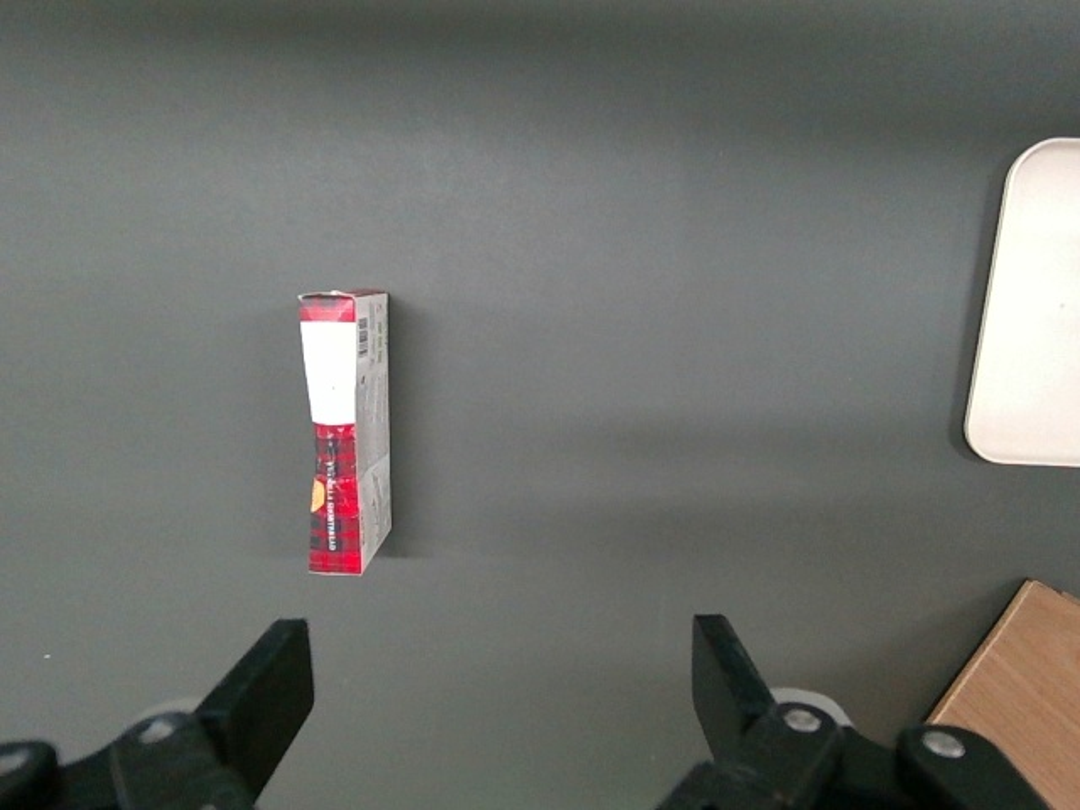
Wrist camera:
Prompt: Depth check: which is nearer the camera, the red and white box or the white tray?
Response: The red and white box

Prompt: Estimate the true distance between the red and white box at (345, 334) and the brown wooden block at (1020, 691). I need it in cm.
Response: Around 61.6 cm

